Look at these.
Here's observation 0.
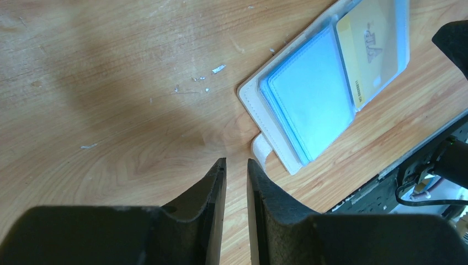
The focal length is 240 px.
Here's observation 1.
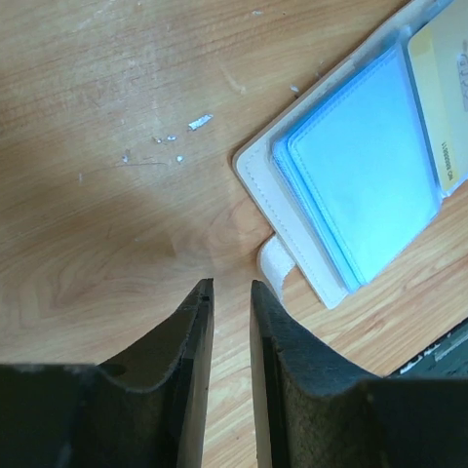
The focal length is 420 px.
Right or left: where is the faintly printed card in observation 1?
right

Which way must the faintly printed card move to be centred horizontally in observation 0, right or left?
left

